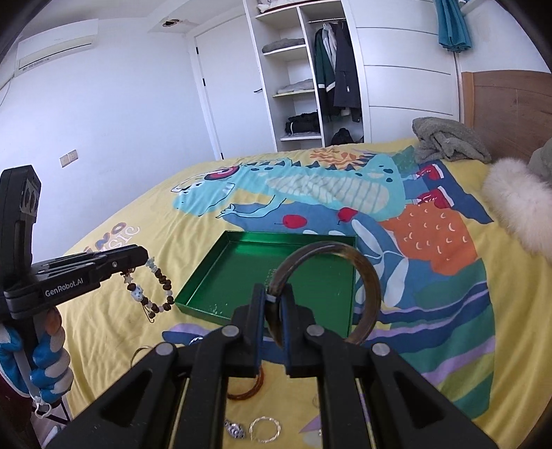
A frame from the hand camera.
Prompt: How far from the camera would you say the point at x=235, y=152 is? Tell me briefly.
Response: Roughly 252 cm.

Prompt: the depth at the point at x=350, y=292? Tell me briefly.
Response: That's 34 cm.

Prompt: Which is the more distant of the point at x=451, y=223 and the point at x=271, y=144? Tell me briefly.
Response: The point at x=271, y=144, by depth.

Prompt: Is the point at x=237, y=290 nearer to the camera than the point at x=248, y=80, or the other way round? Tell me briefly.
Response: Closer: the point at x=237, y=290

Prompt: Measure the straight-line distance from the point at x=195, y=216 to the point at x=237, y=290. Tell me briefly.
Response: Approximately 38 cm.

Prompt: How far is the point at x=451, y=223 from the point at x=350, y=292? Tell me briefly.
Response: Approximately 26 cm.

